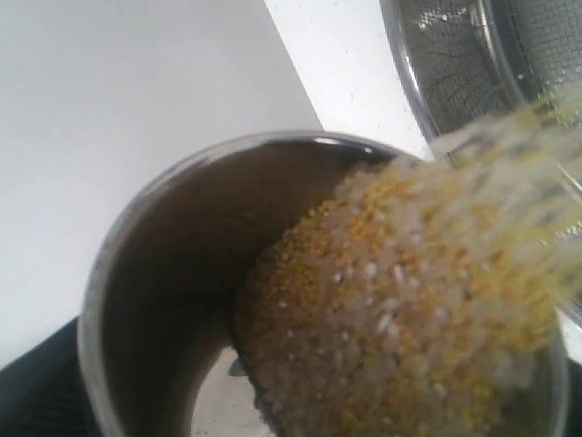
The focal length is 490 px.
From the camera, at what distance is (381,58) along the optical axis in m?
0.28

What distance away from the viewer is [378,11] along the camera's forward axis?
0.847 ft

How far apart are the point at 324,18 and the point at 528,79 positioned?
164mm

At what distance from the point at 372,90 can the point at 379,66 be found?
0.066ft

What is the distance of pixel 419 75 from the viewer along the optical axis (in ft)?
0.59

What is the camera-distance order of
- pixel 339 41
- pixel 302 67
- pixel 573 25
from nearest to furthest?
pixel 573 25, pixel 339 41, pixel 302 67

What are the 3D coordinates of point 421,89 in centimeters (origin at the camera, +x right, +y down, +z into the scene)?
(4.8, -4.8, 18.1)

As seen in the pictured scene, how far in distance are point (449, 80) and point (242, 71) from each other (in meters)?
0.23

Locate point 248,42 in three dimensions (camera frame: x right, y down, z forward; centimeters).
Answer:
(-3.4, -14.1, 38.5)

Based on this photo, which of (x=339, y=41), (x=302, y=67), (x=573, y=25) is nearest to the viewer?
(x=573, y=25)

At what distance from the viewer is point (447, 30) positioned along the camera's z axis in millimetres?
179

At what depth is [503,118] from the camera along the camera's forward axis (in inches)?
7.37

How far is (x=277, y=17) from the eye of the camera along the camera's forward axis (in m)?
0.38

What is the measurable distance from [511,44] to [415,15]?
38mm

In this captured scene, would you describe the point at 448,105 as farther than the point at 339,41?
No

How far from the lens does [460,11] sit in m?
0.18

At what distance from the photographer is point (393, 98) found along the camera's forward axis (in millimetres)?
281

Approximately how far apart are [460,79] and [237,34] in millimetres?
245

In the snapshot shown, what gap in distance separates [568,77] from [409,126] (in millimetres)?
112

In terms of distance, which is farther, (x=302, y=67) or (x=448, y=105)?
(x=302, y=67)

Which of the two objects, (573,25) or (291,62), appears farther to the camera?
(291,62)

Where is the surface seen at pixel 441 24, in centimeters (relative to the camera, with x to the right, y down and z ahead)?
(5.5, -7.1, 17.8)

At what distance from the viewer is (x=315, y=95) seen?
373 mm
